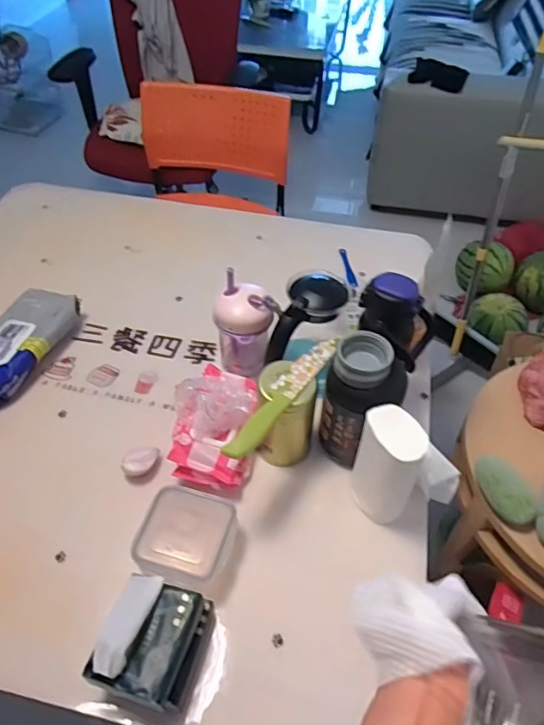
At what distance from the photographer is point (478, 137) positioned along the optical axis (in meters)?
2.12

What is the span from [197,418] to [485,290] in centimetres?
152.7

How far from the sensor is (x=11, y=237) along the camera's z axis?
1.13 meters

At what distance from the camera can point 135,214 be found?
3.978 feet

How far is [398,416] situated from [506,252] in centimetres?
159.3

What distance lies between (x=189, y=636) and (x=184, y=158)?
4.890 feet

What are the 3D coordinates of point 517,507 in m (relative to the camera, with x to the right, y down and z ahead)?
(0.449, 0.265, 0.975)

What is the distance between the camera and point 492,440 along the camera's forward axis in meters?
1.14

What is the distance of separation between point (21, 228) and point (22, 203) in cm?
5.7

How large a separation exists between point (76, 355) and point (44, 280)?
0.963 ft

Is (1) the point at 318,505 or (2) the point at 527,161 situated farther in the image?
(2) the point at 527,161

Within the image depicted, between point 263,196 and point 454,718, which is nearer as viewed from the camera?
point 454,718

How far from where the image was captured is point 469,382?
1847 millimetres

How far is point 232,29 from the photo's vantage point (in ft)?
6.08

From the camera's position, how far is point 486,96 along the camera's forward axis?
2.01 meters

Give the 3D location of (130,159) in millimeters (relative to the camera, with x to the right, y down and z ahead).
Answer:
(-502, -719, 1895)

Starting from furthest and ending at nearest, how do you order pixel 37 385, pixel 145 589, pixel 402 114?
pixel 402 114 → pixel 37 385 → pixel 145 589

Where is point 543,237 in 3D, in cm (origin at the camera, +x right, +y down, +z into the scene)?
(111.0, -51.2, 218.3)

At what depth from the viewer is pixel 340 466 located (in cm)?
80.2

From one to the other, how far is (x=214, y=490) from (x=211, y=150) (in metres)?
1.29

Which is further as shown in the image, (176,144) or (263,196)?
(263,196)

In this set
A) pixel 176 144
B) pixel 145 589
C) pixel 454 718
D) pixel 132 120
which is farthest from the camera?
pixel 132 120

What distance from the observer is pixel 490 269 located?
76.57 inches
